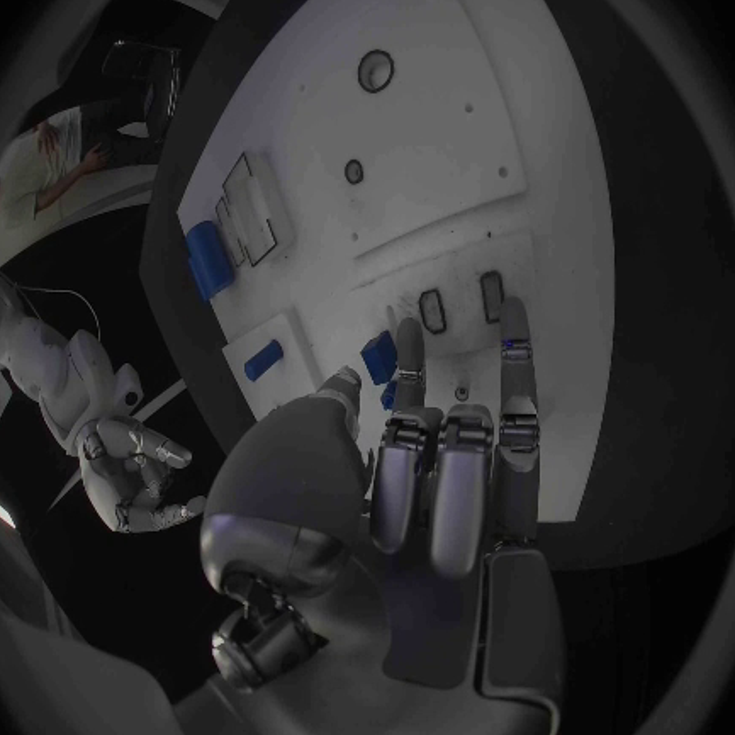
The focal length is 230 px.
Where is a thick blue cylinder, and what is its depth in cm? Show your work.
Location: (255, 367)
Endpoints: (246, 375), (279, 346)
Apparent size = √((279 - 246)² + (375 - 346)²) = 44 px
Actual size ≈ 3.9 cm
Depth = focal length × actual size / apparent size = 230 × 3.9 / 44 = 20.4 cm
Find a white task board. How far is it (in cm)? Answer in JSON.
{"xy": [297, 374], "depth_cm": 22.3}
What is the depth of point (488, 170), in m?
0.086
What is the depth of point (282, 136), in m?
0.128
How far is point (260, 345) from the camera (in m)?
0.230
